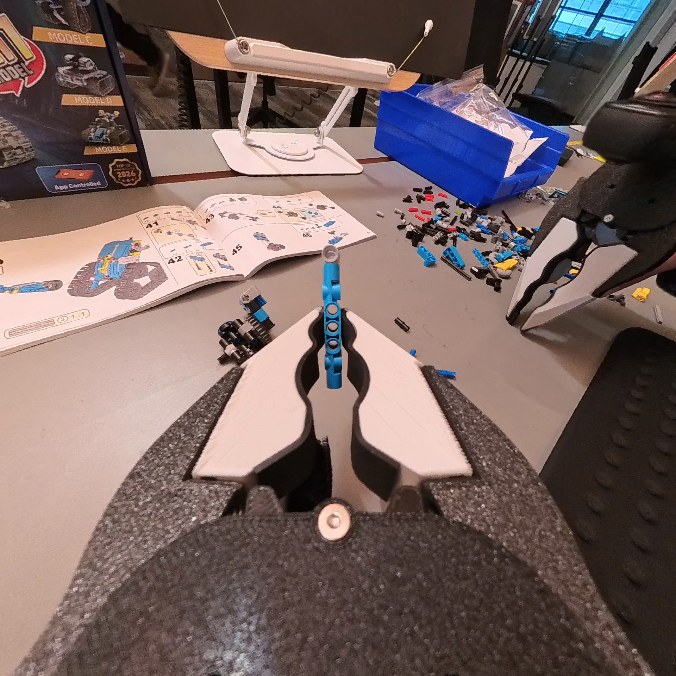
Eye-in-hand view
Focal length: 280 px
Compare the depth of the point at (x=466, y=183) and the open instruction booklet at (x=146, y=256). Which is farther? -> The point at (x=466, y=183), by depth.
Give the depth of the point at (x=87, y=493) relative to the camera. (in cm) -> Somewhere near 15.1 centimeters.
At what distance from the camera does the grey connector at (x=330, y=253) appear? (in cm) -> The grey connector at (x=330, y=253) sits about 12.4 centimeters away.
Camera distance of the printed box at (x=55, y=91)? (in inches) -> Maybe 9.7 inches.
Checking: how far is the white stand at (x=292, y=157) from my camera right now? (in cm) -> 46.2 centimeters or so.
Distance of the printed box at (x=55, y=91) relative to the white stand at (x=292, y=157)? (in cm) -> 28.7 centimeters or so.
